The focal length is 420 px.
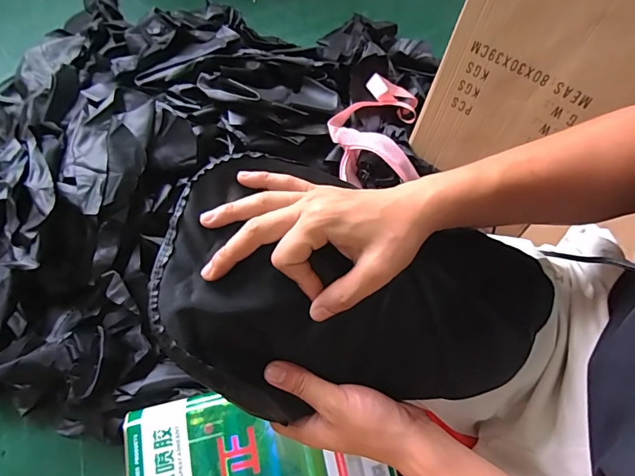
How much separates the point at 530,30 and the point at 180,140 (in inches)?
24.39

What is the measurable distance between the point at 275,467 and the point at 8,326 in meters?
0.552

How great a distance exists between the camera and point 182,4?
1.196m

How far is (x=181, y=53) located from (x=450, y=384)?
867mm

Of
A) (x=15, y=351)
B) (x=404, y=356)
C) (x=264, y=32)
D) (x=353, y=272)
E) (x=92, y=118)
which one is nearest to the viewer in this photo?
(x=353, y=272)

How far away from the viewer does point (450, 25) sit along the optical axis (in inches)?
47.24

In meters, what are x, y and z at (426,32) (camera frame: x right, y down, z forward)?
(0.316, -0.593, 1.217)

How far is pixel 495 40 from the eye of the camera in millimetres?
653

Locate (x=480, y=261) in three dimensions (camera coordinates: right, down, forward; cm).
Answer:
(14.7, 2.1, 38.1)

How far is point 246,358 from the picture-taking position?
33.5cm

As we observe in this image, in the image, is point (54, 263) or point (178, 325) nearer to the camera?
point (178, 325)

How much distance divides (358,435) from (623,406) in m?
0.195

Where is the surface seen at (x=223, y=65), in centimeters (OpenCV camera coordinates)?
(-18.1, -33.3, 81.5)

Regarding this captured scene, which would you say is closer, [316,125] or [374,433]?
[374,433]

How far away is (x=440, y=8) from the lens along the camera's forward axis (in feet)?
4.033

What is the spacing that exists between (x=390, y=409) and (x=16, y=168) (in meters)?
0.791

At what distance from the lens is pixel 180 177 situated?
0.822m

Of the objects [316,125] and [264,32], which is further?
[264,32]

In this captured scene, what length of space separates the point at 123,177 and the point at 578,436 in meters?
0.754

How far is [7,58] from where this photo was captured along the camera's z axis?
1.113 metres

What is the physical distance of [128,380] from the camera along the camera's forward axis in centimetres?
75.5

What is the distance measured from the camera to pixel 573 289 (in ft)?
1.336

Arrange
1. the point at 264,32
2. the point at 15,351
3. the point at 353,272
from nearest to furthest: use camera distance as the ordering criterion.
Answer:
the point at 353,272 < the point at 15,351 < the point at 264,32
